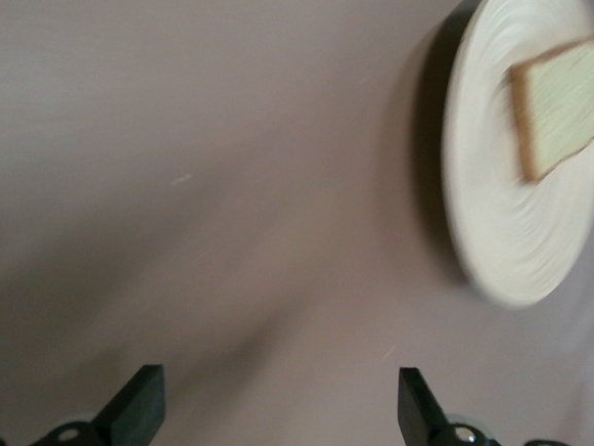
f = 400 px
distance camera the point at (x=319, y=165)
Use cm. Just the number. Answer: 25.7
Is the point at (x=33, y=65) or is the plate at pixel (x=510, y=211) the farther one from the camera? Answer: plate at pixel (x=510, y=211)
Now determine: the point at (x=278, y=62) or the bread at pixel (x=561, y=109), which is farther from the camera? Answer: bread at pixel (x=561, y=109)
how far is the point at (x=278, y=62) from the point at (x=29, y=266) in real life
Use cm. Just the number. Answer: 16.7
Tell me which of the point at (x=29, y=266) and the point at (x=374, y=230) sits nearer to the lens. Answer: point at (x=29, y=266)
